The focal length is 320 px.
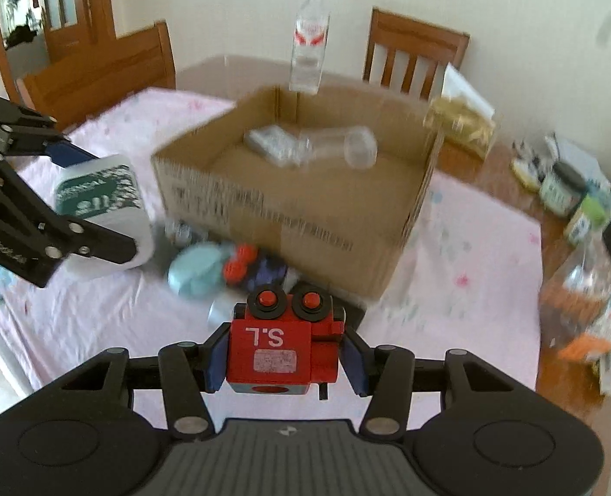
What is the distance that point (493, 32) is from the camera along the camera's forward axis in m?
0.87

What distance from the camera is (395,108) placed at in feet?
1.93

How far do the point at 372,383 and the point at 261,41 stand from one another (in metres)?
1.58

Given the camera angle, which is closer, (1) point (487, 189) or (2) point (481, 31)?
(1) point (487, 189)

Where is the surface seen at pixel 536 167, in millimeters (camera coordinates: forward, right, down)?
(496, 448, -158)

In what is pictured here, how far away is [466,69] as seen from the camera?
1027 mm

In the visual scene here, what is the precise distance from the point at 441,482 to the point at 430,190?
1.371ft

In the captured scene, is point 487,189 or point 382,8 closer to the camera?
point 487,189

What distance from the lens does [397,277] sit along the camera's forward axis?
310mm

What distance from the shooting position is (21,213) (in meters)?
0.10

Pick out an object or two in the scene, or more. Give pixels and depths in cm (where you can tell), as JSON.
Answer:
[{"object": "flat pack", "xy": [268, 141], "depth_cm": 40.0}, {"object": "swab box", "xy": [103, 206], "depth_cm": 15.7}, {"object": "red toy train", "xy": [281, 347], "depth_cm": 12.2}, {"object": "teal round case", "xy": [194, 267], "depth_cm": 27.2}, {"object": "clear jar", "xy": [342, 150]}, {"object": "cardboard box", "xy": [299, 228], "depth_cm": 25.8}]

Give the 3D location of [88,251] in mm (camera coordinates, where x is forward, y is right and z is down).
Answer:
(136, -108, 1)

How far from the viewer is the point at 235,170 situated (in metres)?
0.38

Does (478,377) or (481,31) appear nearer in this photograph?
(478,377)

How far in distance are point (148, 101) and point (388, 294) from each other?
1.825 feet

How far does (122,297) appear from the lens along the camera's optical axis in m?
0.27

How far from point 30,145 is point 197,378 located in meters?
0.20

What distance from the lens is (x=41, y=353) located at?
0.696ft
